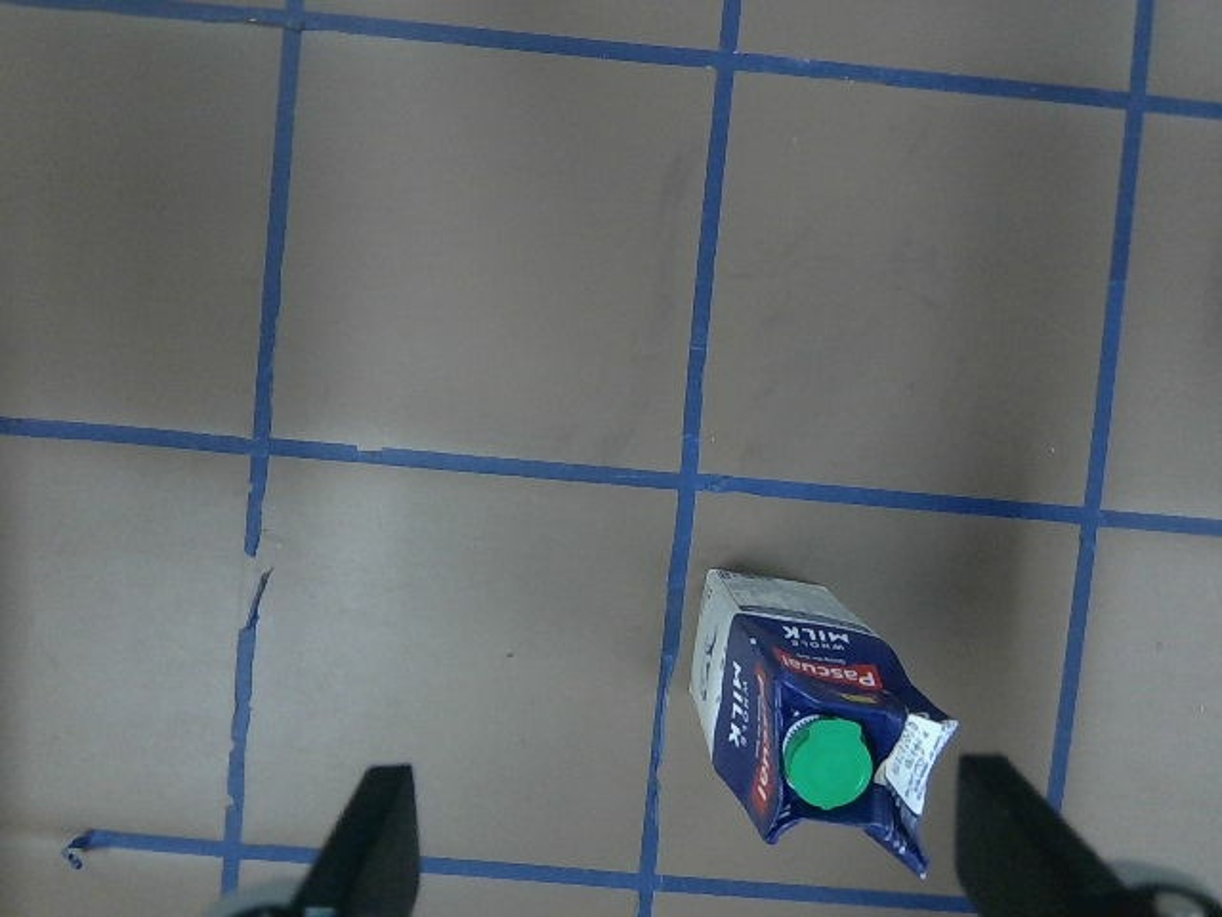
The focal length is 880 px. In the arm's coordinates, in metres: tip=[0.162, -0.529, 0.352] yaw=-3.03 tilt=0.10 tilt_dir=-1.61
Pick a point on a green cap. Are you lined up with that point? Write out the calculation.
Green cap: pixel (829, 768)
Where the gripper would land: (630, 559)
Error right in the picture ≈ 0.067 m
Error up in the picture ≈ -0.057 m
Picture right, in the arm's axes = (cos(yaw), sin(yaw)) = (cos(-3.03), sin(-3.03)) = (-0.994, -0.111)
Picture up, in the arm's axes = (-sin(yaw), cos(yaw)) = (0.111, -0.994)
Move = error right * picture right + error up * picture up = 0.067 * (-0.994, -0.111) + (-0.057) * (0.111, -0.994) = (-0.073, 0.049) m
Target = tip + move = (0.162, -0.529) + (-0.073, 0.049) = (0.089, -0.480) m
Distance to move = sqrt((-0.073)^2 + 0.049^2) = 0.088 m
Lined up (within 0.02 m)? 0.088 >= 0.02, so no
